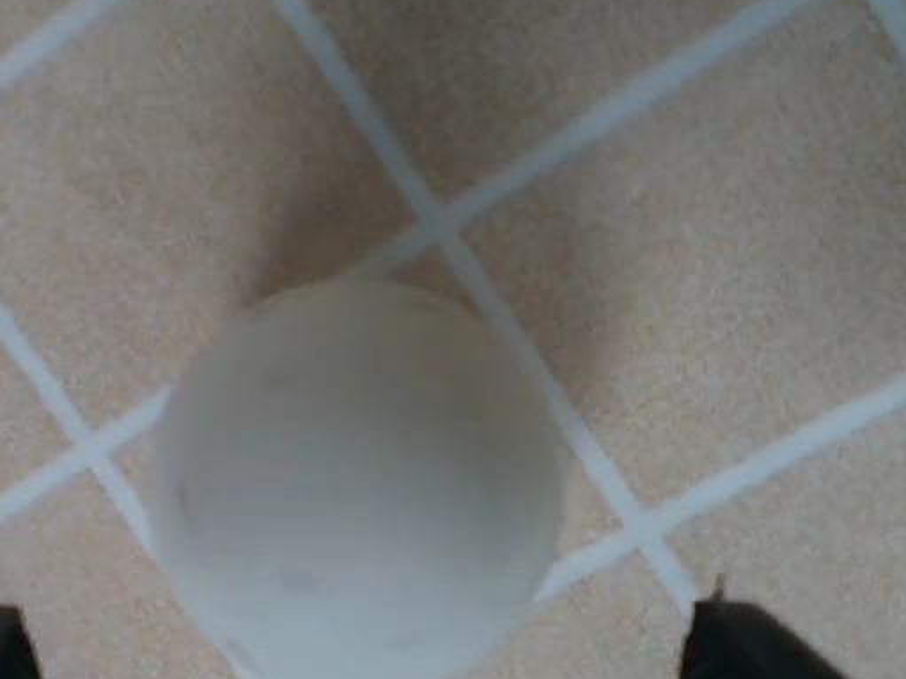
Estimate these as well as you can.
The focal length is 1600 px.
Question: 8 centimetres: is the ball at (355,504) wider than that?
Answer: no

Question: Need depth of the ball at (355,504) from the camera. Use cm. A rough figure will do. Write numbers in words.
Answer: fourteen centimetres

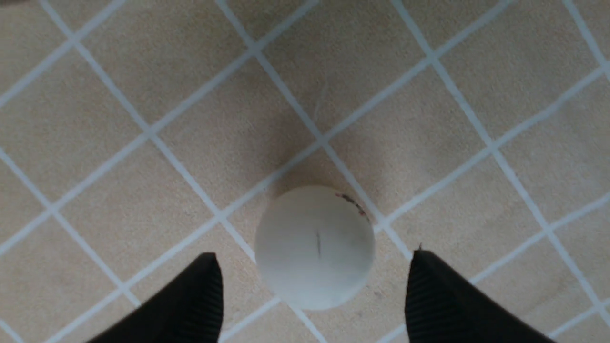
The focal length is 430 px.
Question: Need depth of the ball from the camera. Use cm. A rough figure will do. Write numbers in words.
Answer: thirteen centimetres

